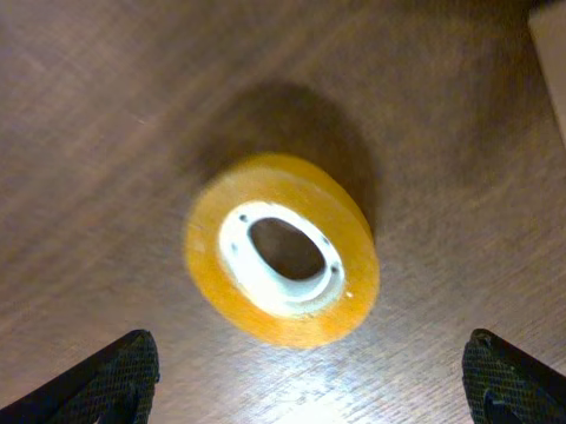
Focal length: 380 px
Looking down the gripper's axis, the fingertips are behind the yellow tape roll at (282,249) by 39 millimeters.
